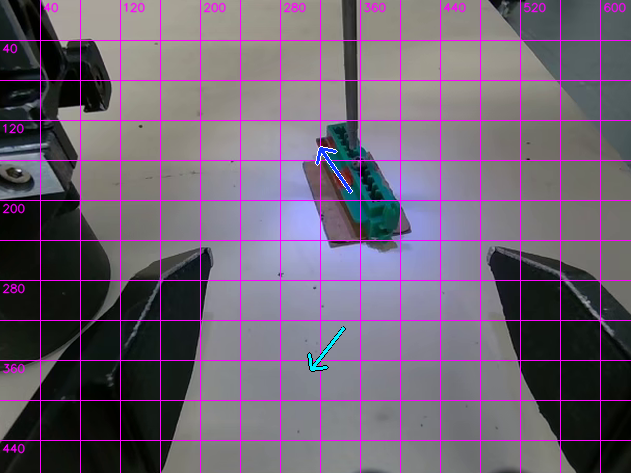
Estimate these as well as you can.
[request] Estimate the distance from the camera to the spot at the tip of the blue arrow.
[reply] About 15.7 centimeters.
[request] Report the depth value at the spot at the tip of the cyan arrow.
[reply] About 10.6 centimeters.
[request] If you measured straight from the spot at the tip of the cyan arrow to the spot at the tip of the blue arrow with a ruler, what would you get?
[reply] About 8.5 centimeters.
